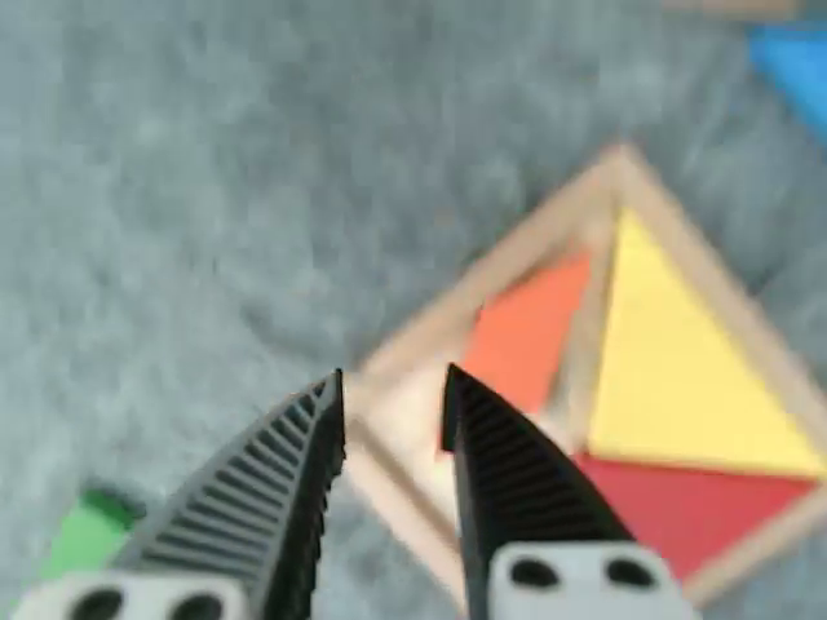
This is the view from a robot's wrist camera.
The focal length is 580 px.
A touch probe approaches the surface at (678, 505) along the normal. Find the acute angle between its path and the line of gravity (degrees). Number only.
2

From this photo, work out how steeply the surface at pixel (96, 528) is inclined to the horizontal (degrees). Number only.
2

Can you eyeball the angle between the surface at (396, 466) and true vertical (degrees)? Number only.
76

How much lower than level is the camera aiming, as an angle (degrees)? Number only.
78

